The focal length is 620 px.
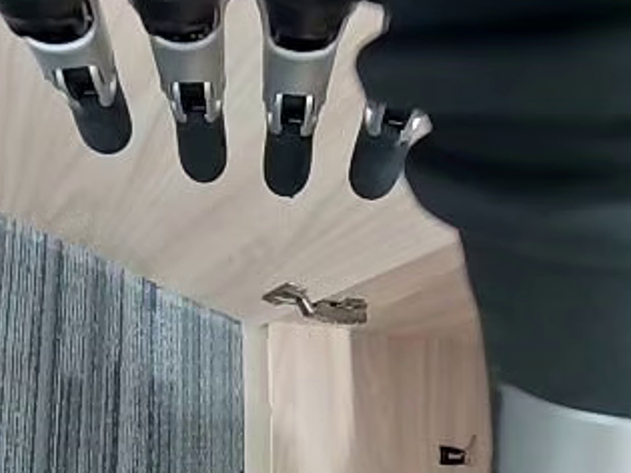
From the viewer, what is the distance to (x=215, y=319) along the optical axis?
67.9 cm

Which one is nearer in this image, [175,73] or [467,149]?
[467,149]

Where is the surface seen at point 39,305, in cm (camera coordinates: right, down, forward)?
(-26.8, 6.6, 58.9)

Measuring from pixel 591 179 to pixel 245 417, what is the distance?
642mm

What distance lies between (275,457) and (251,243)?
24.1 centimetres

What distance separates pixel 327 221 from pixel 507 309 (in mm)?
372

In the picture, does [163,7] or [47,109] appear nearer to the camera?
[163,7]

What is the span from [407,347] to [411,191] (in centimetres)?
66.7

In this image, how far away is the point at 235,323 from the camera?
690 millimetres

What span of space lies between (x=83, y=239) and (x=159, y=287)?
0.330 ft

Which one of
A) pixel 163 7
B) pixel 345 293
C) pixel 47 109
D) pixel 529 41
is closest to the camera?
pixel 529 41

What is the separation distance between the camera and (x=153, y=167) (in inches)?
16.95

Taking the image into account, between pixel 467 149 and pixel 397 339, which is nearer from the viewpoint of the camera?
pixel 467 149

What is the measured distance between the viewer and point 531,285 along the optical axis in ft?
0.206

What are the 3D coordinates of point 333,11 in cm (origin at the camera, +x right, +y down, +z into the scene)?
(0.3, -3.9, 12.3)

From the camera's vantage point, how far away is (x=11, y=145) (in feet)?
1.470

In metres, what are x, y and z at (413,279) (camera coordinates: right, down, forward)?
(0.077, 0.036, 0.510)

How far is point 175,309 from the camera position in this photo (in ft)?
2.160

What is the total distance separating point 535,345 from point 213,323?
62.9 cm

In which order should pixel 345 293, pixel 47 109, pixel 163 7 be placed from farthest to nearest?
1. pixel 345 293
2. pixel 47 109
3. pixel 163 7

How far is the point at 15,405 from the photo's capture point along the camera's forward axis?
54.9 centimetres

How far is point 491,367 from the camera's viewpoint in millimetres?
75

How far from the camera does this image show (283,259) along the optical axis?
0.516 m
